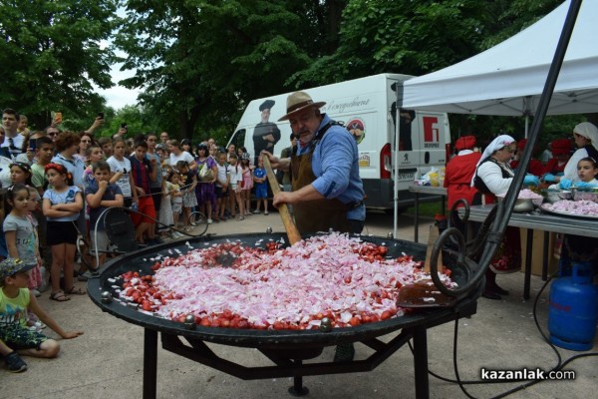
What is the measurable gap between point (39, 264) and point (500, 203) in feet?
15.2

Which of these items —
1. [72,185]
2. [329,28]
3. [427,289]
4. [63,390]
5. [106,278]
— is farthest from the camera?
[329,28]

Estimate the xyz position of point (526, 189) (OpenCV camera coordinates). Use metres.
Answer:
(2.34, -0.11, 4.44)

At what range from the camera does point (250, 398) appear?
109 inches

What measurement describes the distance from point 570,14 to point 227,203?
926cm

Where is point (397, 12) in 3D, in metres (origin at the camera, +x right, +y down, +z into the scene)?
(2.50, -4.76, 11.02)

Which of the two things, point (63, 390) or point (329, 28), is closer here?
point (63, 390)

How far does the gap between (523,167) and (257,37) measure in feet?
47.4

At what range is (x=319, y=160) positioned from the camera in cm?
286

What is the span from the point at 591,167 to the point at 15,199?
18.5 ft

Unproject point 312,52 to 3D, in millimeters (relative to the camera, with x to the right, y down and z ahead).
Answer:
(499, -5450, 16031)

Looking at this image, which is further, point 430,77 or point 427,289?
point 430,77

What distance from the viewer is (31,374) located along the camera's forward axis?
310 centimetres

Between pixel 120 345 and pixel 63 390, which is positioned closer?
pixel 63 390

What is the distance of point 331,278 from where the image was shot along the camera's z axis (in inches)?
78.0

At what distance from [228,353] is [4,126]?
14.1 ft

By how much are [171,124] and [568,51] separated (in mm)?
18668

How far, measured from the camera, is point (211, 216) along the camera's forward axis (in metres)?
9.82

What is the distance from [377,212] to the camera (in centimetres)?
1062

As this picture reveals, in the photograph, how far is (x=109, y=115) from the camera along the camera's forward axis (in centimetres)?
4628

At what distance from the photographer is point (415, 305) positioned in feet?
4.81

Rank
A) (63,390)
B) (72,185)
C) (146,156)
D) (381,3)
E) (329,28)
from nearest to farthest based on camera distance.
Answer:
(63,390), (72,185), (146,156), (381,3), (329,28)

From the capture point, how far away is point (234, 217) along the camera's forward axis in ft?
33.8
